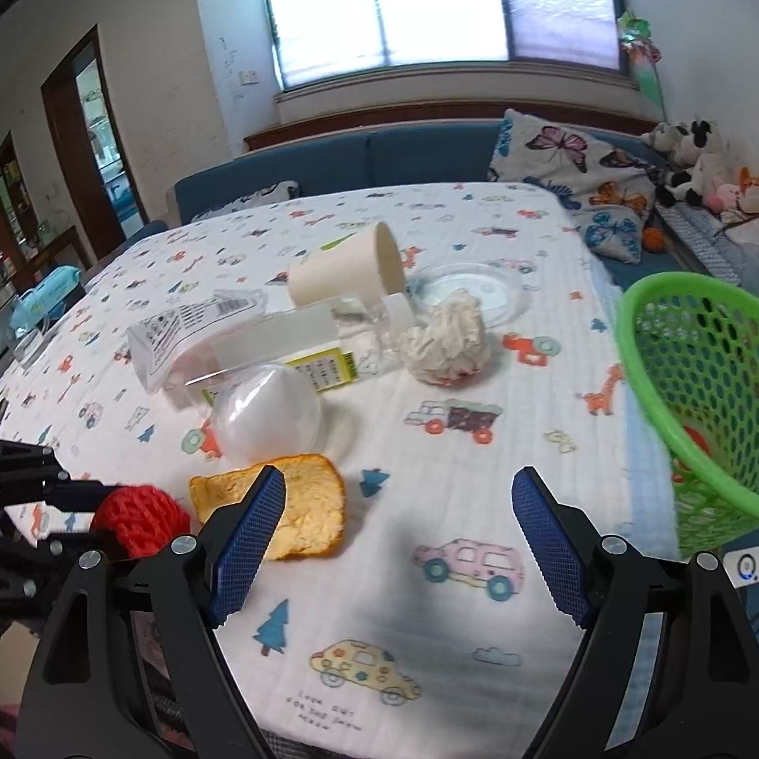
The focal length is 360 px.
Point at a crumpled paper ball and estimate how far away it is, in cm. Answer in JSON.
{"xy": [448, 344], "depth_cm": 20.4}
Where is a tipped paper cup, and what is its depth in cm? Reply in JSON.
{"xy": [343, 268], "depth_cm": 26.2}
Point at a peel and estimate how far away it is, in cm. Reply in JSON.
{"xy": [302, 502], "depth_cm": 17.0}
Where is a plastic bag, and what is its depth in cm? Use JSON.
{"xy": [185, 333], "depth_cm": 23.1}
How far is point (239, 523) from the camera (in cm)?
8.2
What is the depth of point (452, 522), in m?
0.170
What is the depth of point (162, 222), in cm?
147.2
